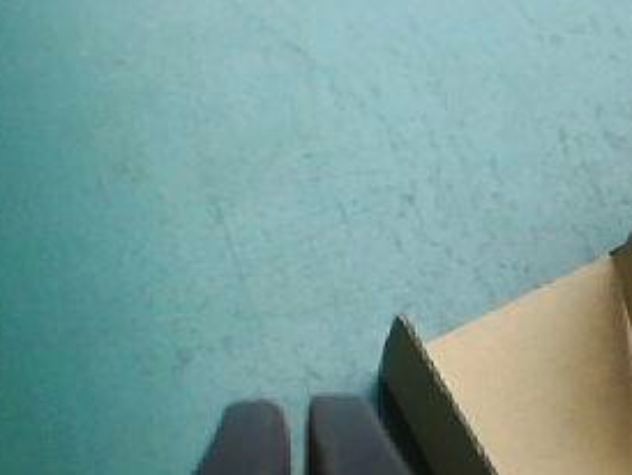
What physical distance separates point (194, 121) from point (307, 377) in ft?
0.38

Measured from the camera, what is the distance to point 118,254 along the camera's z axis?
448 mm

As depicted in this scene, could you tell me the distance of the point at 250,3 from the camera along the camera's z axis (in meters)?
0.49

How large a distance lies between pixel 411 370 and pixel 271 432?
0.997ft

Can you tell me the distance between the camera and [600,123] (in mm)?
482

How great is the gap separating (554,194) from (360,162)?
8.0cm

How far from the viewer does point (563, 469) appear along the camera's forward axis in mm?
432

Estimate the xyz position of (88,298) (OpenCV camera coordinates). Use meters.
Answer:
(-0.088, 0.024, 0.441)

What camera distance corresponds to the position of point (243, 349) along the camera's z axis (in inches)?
17.27

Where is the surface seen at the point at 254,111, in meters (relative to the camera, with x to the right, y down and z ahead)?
(-0.026, -0.053, 0.473)

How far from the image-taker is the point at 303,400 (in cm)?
43.4

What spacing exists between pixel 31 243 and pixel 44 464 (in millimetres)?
86

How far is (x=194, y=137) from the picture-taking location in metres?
0.47

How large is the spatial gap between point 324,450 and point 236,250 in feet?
1.15

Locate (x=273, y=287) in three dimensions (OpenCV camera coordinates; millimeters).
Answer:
(-17, 19, 448)

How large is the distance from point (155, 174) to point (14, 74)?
7.4 centimetres

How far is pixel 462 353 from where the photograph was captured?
44.4 cm

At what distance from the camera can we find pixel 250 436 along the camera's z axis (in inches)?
4.19
